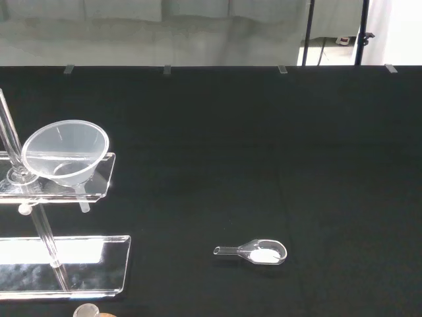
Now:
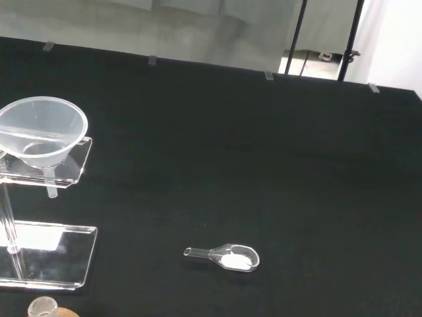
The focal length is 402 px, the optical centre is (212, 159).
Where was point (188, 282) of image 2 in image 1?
[220, 279]
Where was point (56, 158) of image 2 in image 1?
[84, 176]
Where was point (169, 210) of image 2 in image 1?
[196, 212]
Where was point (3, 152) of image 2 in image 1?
[36, 175]
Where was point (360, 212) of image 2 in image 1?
[385, 196]
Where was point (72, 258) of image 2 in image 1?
[110, 266]
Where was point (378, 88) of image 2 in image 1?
[395, 68]
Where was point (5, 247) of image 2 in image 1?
[48, 264]
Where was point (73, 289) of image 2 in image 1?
[113, 295]
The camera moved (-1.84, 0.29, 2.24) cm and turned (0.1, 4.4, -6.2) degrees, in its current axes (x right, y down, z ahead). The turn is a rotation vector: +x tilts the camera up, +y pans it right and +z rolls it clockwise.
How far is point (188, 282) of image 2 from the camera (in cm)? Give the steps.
Match in image 1: (220, 279)
Lens distortion: small
Corrected for the turn = (220, 279) rotated by (-0.1, -4.4, 6.2) degrees = (176, 279)
Parallax in x = 176 − 188 = -12 px
Pixels from centre = 176 − 212 = -36 px
Depth = (focal length × move right − pixels from centre × move ahead) ÷ parallax = (402 × (-1.84) − (-36) × 2.24) ÷ (-12) = (-739.68 − (-80.64)) ÷ (-12) = -659.04 ÷ (-12) = 54.9 cm
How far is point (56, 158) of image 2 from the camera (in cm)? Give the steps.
Match in image 1: (84, 176)
Lens distortion: small
Corrected for the turn = (84, 176) rotated by (-0.1, -4.4, 6.2) degrees = (48, 161)
Parallax in x = 48 − 56 = -8 px, too small to triangulate
Depth by eye ≈ 40.4 cm
